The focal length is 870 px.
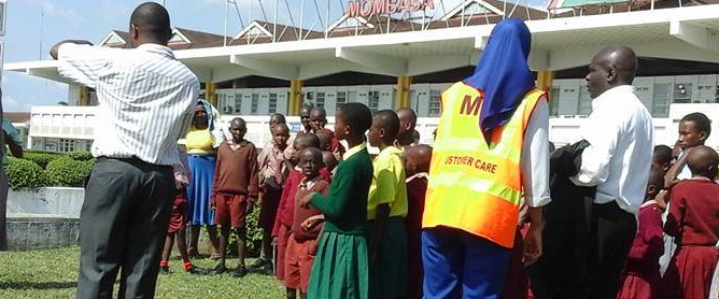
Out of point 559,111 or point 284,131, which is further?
point 559,111

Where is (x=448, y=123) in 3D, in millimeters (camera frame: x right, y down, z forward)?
(447, -133, 4410)

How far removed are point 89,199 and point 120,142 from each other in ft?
1.00

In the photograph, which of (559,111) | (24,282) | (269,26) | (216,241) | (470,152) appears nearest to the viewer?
(470,152)

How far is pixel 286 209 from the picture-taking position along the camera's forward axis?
7042 millimetres

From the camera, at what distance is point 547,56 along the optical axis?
2413cm

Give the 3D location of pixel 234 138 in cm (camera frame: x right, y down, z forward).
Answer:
(-141, -13, 980)

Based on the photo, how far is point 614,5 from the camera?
22873 millimetres

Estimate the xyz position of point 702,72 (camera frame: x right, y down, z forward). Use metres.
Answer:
(8.50, -1.91, 21.75)

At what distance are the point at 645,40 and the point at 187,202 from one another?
15.0 m

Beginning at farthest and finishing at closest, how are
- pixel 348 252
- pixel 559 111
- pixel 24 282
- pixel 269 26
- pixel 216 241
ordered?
1. pixel 269 26
2. pixel 559 111
3. pixel 216 241
4. pixel 24 282
5. pixel 348 252

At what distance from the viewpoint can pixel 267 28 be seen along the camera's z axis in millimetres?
35875

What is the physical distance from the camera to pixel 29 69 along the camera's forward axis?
135 feet

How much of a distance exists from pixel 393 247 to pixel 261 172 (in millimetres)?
4323

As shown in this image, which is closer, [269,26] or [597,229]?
[597,229]

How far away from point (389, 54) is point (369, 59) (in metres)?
0.64

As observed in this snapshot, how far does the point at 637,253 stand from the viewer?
5.58m

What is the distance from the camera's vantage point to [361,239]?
5399 millimetres

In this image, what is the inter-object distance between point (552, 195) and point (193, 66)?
3120cm

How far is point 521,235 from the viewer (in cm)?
611

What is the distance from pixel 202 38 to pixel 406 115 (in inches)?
1429

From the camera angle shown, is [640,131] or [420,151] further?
[420,151]

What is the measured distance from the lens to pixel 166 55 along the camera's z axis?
443 cm
